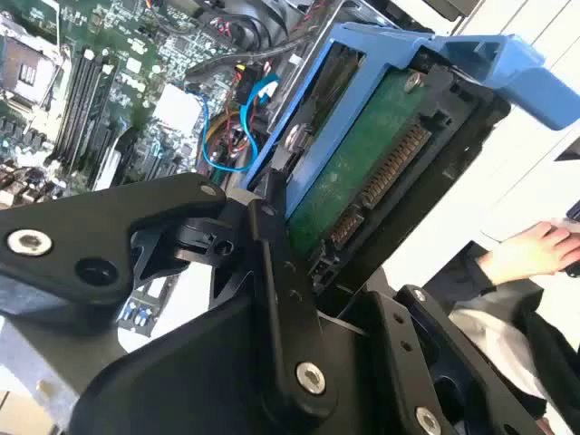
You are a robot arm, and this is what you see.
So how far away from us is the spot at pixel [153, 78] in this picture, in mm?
Approximately 392 mm
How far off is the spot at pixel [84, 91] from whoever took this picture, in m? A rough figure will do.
Approximately 0.39 m
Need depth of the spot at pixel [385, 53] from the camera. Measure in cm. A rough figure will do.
Approximately 12 cm
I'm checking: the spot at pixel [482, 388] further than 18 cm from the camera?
No
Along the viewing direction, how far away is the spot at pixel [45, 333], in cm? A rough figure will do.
Approximately 6 cm
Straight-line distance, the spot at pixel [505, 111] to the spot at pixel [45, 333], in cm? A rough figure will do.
Approximately 11 cm
